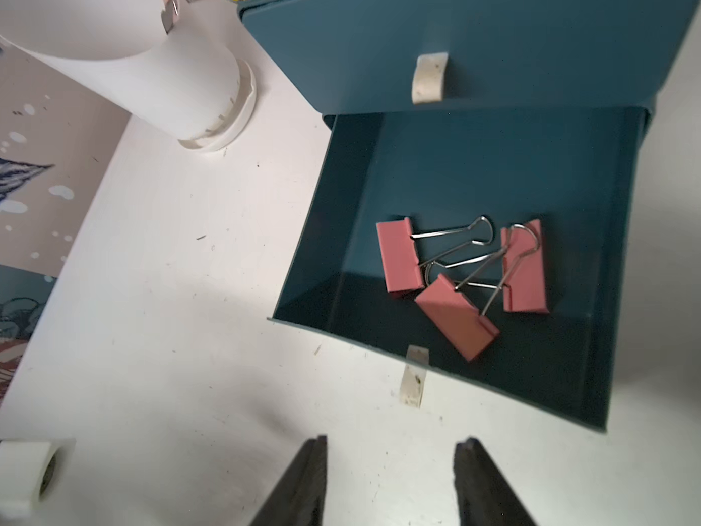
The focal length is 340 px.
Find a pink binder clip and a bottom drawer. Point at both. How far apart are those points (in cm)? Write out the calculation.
Pink binder clip: pixel (397, 237), depth: about 25.0 cm
Bottom drawer: pixel (441, 168), depth: about 26.6 cm
Difference in the image plane: about 6.2 cm
Depth difference = 26.6 - 25.0 = 1.6 cm
Straight-line distance = sqrt(difference in the image plane^2 + depth difference^2) = sqrt(6.2^2 + 1.6^2) = 6.4 cm
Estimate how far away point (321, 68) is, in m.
0.181
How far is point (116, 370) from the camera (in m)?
0.351
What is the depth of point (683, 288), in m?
0.190
